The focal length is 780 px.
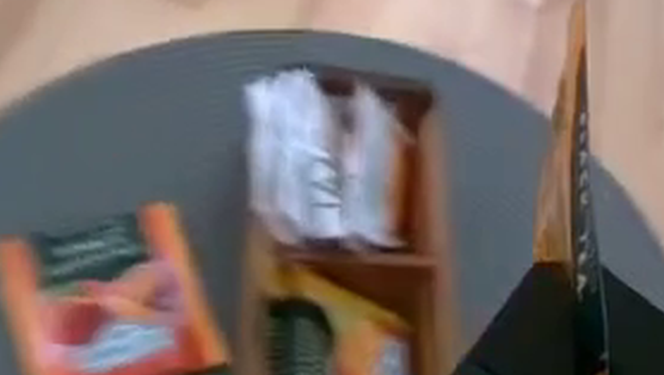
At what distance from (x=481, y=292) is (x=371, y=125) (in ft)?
0.349

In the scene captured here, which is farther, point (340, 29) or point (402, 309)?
point (340, 29)

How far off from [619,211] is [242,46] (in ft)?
0.725

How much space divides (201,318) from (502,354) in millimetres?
270

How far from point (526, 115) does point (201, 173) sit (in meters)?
0.181

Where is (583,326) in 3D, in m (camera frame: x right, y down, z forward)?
(0.027, 0.015, 0.082)

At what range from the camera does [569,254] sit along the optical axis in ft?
0.320

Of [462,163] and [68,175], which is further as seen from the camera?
[462,163]

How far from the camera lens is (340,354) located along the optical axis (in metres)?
0.293

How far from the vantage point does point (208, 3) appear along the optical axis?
0.432 m

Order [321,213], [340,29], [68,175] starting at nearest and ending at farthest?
[321,213], [68,175], [340,29]

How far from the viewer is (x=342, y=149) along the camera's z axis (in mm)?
308

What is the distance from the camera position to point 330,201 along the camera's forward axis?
0.979ft

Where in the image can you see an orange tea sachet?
(569, 139)

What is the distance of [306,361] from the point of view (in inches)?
11.14

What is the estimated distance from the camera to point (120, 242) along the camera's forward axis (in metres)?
0.346

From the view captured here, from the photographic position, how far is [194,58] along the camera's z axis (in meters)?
0.408

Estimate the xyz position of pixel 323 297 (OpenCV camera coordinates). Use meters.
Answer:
(-0.002, 0.041, 0.299)
